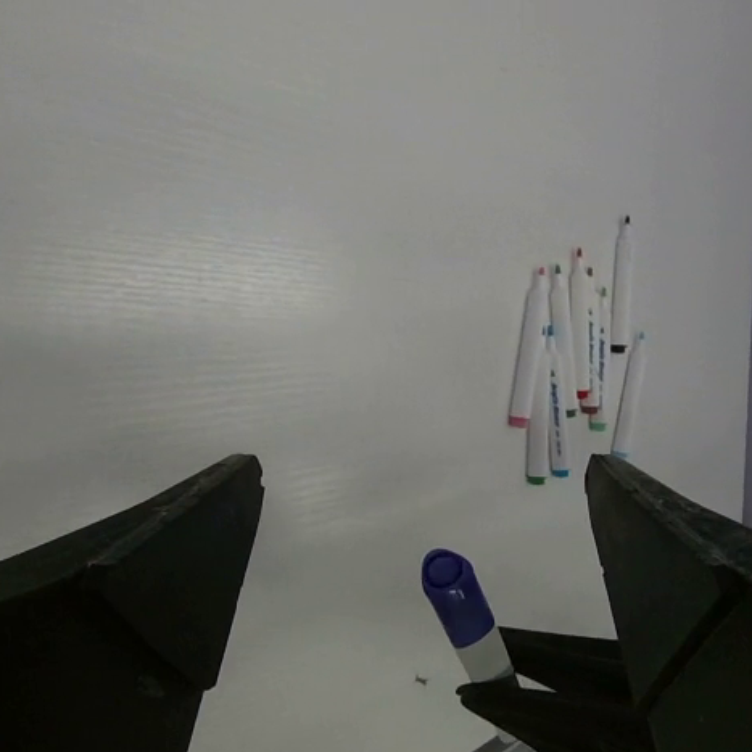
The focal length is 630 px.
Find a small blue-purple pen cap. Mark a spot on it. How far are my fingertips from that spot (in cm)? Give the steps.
Where the fingertips would meet: at (422, 464), depth ~ 14.9 cm
Small blue-purple pen cap: at (451, 588), depth ~ 15.0 cm
Ahead = object depth - fingertip depth = 15.0 - 14.9 = 0.1 cm
Right of the fingertips ~ 0.7 cm
Down from the fingertips ~ 3.0 cm
Total distance = sqrt(ahead**2 + right**2 + down**2) = sqrt(0.1**2 + 0.7**2 + 3.0**2) = 3.1 cm
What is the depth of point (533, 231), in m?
0.432
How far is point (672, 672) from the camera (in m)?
0.096
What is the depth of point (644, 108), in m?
0.527
